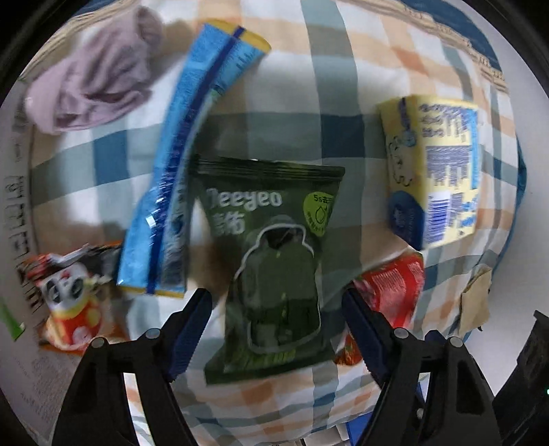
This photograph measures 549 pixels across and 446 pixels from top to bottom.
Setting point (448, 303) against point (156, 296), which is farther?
point (448, 303)

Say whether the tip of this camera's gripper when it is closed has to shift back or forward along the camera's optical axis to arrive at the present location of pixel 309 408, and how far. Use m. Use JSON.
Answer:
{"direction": "forward", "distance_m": 0.051}

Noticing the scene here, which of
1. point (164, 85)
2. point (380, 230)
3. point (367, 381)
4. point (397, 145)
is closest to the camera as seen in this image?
point (164, 85)

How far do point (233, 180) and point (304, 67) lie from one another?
82 mm

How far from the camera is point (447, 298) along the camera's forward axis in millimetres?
196

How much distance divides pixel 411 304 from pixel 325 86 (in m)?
0.16

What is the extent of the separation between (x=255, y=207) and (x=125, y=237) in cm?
7.9

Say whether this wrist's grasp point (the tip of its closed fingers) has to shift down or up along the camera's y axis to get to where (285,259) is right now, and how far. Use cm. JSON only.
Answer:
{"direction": "up", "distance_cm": 2.2}

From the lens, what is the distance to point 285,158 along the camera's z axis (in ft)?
0.35

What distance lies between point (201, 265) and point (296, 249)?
5.4cm

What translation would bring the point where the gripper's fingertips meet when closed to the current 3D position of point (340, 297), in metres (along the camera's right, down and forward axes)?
(0.043, 0.010, 0.005)

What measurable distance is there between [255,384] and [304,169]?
17.1 centimetres

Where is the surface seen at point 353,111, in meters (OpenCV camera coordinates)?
(0.046, -0.074, 0.106)

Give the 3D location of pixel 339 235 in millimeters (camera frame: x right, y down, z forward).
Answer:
(38, 1, 124)

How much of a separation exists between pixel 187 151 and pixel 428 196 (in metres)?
0.13

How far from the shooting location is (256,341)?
0.09 m

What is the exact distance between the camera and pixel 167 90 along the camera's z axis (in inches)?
3.34

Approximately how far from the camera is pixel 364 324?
83 millimetres

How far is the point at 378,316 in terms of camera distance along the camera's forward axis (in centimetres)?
8.4

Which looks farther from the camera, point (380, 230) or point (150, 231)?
point (380, 230)

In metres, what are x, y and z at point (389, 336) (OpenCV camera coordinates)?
(0.046, 0.043, 0.070)

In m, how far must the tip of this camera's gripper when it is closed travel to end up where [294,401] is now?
0.15

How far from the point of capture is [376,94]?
0.11 m

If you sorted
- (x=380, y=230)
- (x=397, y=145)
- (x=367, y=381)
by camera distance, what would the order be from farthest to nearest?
(x=367, y=381) > (x=380, y=230) > (x=397, y=145)

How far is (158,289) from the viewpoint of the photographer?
0.10 metres

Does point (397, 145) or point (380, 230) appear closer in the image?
point (397, 145)

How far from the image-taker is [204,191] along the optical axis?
0.10 meters
